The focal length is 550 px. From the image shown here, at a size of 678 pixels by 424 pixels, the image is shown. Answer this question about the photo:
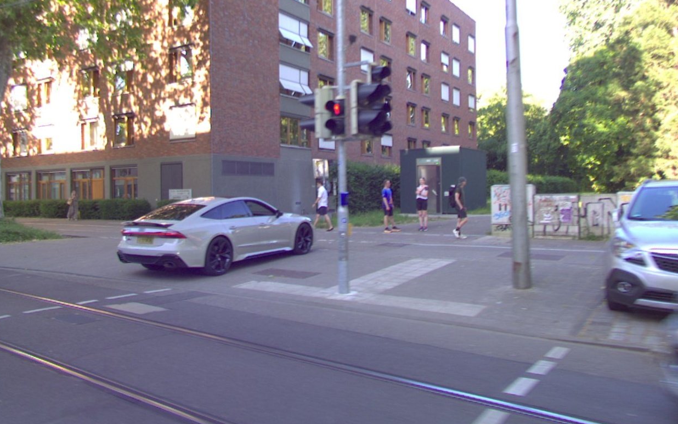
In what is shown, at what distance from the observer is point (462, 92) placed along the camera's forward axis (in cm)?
6040

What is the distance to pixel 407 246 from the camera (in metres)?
14.7

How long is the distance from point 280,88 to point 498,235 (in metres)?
20.5

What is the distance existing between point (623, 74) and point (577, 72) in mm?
6141

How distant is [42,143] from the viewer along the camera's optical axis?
116 feet

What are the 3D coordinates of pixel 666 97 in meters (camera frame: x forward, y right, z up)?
(35.66, 20.62, 7.05)

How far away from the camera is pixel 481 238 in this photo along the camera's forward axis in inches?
647

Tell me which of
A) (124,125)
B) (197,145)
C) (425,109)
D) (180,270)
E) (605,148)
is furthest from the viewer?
(425,109)

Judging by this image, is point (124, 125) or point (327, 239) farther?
point (124, 125)

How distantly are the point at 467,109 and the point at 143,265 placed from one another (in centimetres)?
5634

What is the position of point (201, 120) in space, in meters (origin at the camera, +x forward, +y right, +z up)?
(27.68, -7.12, 4.59)

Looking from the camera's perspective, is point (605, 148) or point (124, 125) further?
point (605, 148)

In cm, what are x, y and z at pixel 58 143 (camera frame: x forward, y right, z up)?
(3454, -1834, 433)

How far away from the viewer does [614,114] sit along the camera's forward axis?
114 ft

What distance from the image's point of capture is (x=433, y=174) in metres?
24.0

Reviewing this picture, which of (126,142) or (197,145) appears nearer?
(197,145)

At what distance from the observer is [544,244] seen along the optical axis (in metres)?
14.4

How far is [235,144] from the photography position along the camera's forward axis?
29.0 meters

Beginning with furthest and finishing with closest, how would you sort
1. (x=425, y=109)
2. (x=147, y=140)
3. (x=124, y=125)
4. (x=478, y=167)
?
1. (x=425, y=109)
2. (x=124, y=125)
3. (x=147, y=140)
4. (x=478, y=167)

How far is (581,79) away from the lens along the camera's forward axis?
38.4 m

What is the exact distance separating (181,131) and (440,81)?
1304 inches

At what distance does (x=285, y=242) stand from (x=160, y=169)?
19505 mm

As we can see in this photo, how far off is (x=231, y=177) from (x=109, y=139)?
8753mm
